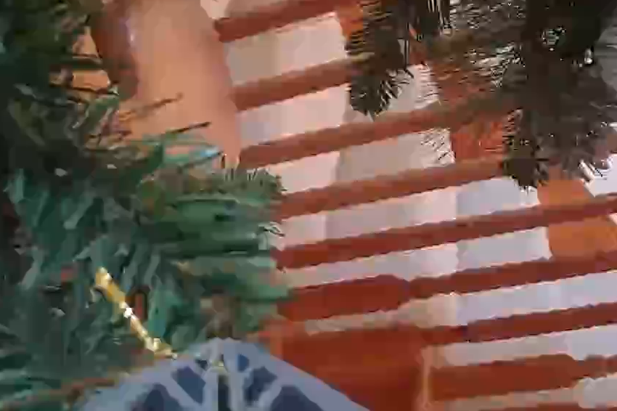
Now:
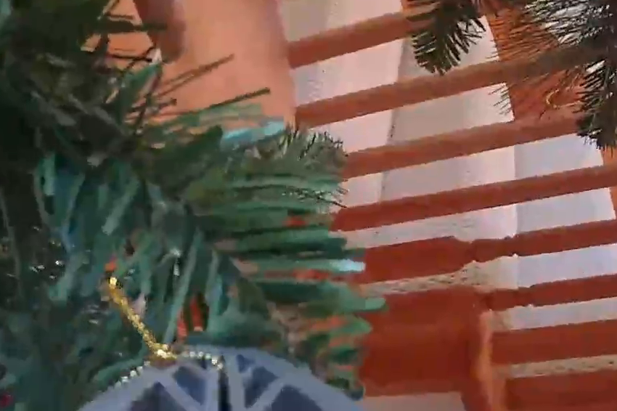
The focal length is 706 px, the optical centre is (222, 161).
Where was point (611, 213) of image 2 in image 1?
[546, 252]
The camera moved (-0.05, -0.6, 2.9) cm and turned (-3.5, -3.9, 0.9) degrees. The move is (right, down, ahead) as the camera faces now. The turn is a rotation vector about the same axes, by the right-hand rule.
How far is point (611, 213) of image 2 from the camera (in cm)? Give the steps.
Match in image 1: (546, 252)
Lens distortion: too large to triangulate
Depth ≈ 78.8 cm
